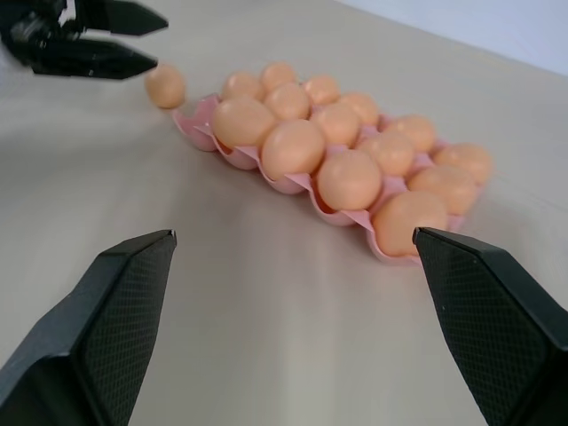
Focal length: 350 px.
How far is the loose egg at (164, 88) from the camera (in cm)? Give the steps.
Real size ≈ 3.5 cm
Endpoints: (150, 99), (181, 76)
Apparent size = √((181 - 150)² + (99 - 76)²) = 39 px
Distance from the camera = focal length · real size / apparent size = 350 · 3.5 / 39 = 31.4 cm
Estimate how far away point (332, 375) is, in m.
0.178
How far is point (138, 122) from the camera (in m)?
0.323
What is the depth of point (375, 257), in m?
0.240
